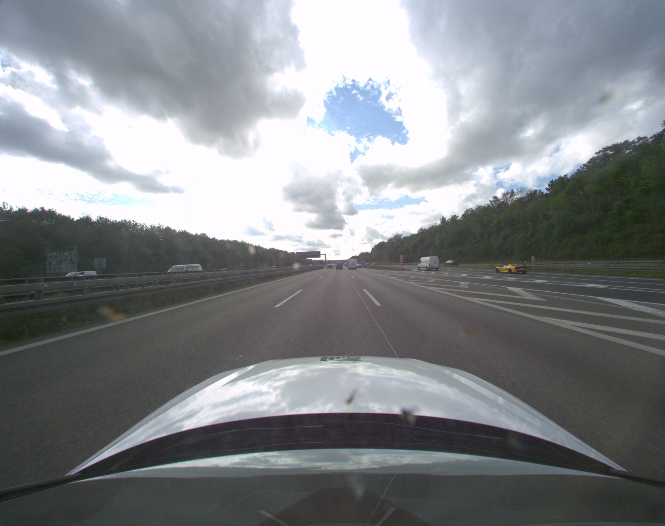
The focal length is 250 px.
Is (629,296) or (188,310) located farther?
(629,296)

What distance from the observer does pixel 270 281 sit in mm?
22270

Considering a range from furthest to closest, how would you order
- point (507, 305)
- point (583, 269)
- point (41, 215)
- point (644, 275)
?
point (41, 215) > point (583, 269) > point (644, 275) > point (507, 305)

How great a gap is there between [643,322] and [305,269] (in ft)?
156

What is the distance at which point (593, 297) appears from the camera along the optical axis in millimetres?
10224

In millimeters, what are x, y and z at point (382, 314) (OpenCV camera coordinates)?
(1338, 1532, 7270)

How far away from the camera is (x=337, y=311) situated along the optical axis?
8.00 meters

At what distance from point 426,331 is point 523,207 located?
76180 mm

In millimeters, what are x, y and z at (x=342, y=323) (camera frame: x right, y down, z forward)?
(135, 1547, 6319)

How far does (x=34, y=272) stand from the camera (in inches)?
2010

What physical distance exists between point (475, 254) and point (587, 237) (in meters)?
28.2

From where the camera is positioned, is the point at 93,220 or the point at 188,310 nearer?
the point at 188,310

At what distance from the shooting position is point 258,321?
672 centimetres

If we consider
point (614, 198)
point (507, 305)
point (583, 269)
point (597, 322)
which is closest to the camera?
point (597, 322)

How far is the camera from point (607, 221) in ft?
125

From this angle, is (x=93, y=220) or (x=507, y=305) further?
(x=93, y=220)

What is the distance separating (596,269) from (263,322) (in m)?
36.2

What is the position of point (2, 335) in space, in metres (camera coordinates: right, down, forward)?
(-7.62, 1.65, 5.66)

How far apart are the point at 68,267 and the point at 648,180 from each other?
310 ft

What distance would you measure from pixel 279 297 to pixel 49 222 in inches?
3403

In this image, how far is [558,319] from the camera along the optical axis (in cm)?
644

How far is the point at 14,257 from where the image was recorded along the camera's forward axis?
49235mm

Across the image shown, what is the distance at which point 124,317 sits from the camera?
25.1ft
